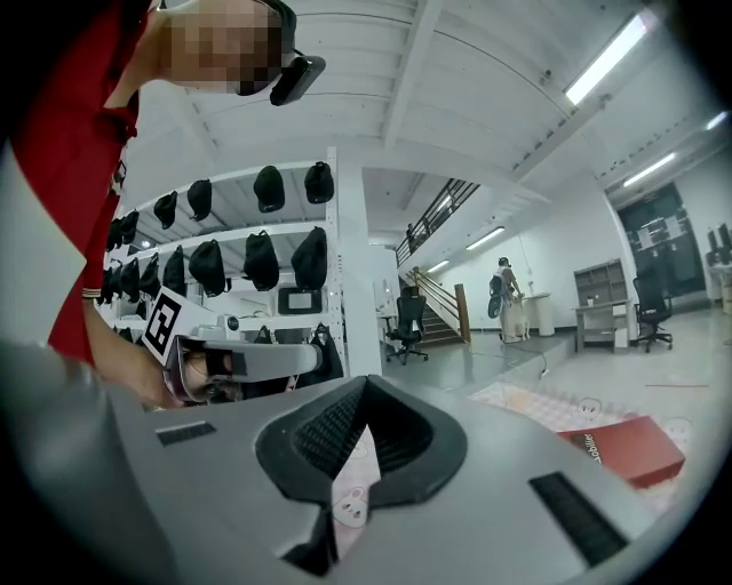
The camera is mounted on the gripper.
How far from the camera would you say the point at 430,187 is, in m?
3.916 m
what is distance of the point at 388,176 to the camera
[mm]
3523 mm
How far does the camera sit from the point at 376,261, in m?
3.863 m
